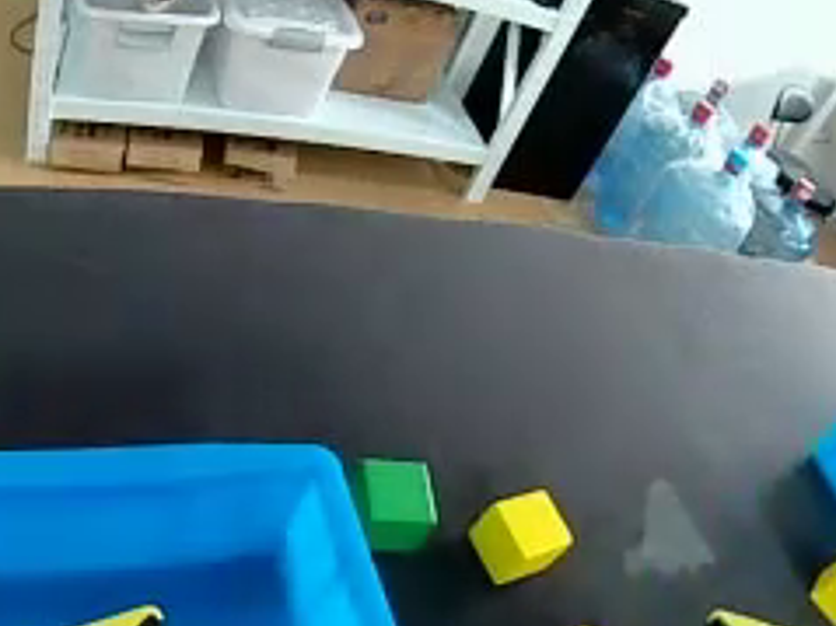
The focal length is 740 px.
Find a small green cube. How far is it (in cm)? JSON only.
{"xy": [393, 494], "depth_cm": 31.1}
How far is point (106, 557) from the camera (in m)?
0.251
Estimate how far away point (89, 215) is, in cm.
37.5
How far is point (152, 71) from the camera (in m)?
1.345
